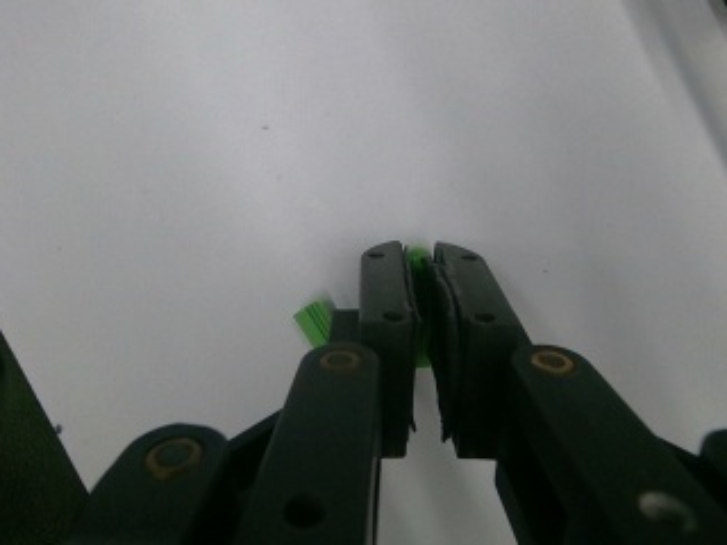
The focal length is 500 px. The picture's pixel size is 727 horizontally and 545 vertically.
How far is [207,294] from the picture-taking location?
113 mm

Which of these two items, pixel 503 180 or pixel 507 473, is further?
pixel 503 180

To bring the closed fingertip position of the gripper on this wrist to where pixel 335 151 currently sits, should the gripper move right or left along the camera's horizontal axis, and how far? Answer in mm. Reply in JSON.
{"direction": "left", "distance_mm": 18}

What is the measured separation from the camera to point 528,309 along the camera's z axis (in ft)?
0.352

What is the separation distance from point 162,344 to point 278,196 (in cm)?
4.3

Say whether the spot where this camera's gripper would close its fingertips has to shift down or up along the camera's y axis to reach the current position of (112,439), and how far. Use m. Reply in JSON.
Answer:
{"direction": "down", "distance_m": 0.032}

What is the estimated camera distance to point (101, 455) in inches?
4.59

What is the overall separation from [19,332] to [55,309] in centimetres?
1.0

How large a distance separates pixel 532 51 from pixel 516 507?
90 millimetres

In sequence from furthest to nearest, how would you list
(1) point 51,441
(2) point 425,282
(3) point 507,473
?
(1) point 51,441, (2) point 425,282, (3) point 507,473

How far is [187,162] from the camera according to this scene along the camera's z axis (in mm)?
112

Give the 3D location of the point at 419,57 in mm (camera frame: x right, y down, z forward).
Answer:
(12, -47, 107)

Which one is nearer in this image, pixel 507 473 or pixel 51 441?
pixel 507 473

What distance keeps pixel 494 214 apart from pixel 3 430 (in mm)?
195

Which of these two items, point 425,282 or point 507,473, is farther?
point 425,282

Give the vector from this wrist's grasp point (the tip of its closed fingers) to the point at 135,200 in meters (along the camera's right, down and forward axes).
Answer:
(-0.064, -0.023, 0.001)

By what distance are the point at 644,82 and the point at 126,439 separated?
5.54 inches

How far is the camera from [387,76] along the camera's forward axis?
10.7 centimetres

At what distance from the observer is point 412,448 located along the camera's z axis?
111mm

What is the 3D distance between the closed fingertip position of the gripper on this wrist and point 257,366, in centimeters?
3.9

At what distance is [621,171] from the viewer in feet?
0.342

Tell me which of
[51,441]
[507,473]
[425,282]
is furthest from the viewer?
[51,441]

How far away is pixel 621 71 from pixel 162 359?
0.393 feet

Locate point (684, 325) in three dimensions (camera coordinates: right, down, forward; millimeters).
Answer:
(70, 12, 105)

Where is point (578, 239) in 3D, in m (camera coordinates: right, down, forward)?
(0.047, -0.007, 0.106)

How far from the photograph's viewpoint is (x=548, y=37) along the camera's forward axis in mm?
104

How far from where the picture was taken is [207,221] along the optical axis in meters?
0.112
